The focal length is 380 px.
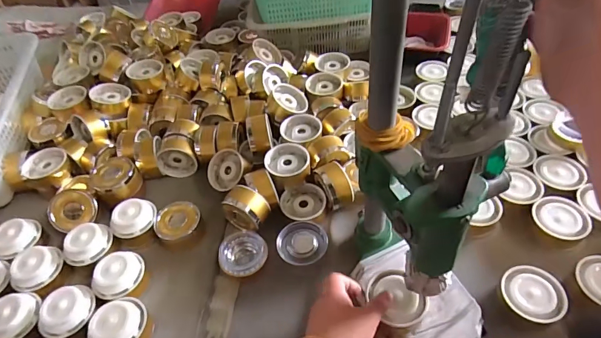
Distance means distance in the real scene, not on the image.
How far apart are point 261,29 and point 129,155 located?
403 mm

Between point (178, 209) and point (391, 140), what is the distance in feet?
1.17

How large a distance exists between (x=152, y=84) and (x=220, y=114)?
0.566ft

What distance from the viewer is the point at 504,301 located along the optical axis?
1.478 feet

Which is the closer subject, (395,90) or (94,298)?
(395,90)

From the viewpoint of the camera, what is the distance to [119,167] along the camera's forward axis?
0.61m

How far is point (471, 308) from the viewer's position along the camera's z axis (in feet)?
1.47

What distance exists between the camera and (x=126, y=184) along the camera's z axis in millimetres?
612

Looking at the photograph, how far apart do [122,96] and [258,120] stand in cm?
30.0

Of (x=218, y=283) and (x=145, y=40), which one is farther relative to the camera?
(x=145, y=40)

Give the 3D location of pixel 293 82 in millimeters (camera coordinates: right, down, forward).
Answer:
(-13, -166, 735)

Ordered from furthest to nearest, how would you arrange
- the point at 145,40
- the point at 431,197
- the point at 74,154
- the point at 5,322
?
1. the point at 145,40
2. the point at 74,154
3. the point at 5,322
4. the point at 431,197

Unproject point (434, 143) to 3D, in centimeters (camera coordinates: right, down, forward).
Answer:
(8.8, -1.7, 25.3)

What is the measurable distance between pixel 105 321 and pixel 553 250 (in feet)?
1.81

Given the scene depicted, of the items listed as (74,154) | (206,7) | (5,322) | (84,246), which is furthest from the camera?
(206,7)

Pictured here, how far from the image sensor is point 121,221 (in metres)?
0.57

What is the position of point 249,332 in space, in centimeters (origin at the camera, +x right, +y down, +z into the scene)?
(-6.4, 20.6, 48.3)

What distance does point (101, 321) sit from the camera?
1.482 feet

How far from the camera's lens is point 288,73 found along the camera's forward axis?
2.476ft

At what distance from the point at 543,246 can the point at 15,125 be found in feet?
2.90

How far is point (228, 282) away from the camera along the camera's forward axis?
530 mm

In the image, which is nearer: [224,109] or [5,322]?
[5,322]

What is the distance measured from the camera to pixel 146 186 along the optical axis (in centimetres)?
65.8
